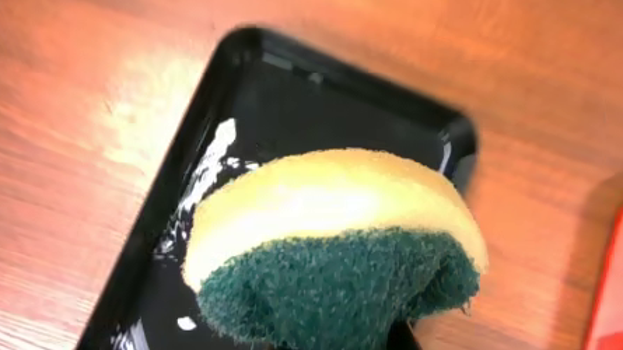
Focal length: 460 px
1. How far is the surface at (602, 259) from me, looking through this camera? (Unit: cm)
~32.9 cm
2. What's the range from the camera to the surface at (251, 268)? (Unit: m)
~0.066 m
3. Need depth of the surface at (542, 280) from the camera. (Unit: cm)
~32.7 cm
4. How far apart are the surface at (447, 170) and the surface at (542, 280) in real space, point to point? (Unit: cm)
~10.9 cm
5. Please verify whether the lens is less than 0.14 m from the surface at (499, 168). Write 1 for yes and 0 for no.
0
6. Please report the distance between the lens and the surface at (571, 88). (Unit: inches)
~13.3 in
